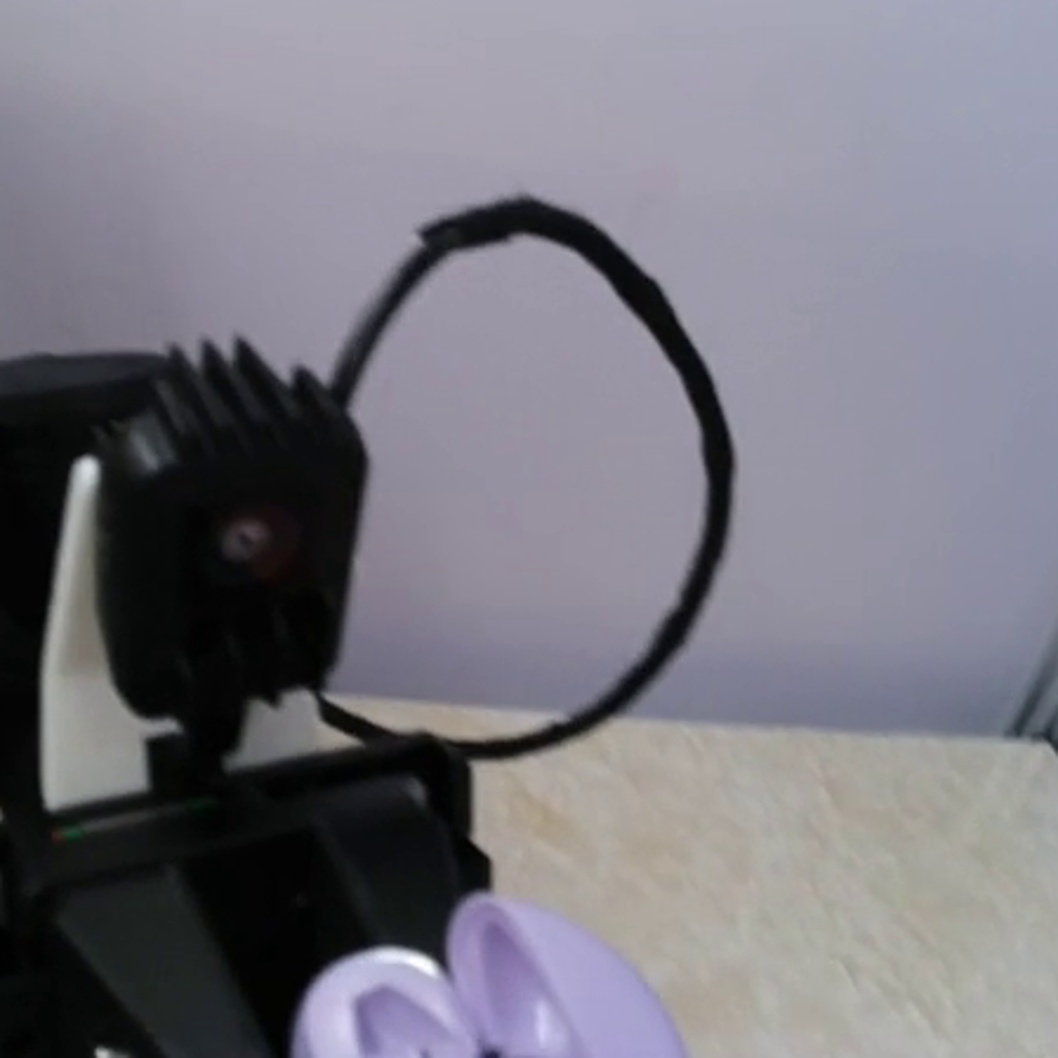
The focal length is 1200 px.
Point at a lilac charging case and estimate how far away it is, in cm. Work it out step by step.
Position in the image: (538, 988)
Edges: (321, 976), (639, 976)
Size in the image = 639 - 321 = 318 px
Physical size ≈ 3.7 cm
Distance from the camera = focal length · physical size / size in the image = 1200 · 3.7 / 318 = 14.0 cm
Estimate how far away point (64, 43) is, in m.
0.565
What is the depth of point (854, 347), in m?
0.678
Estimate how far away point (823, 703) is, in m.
0.814
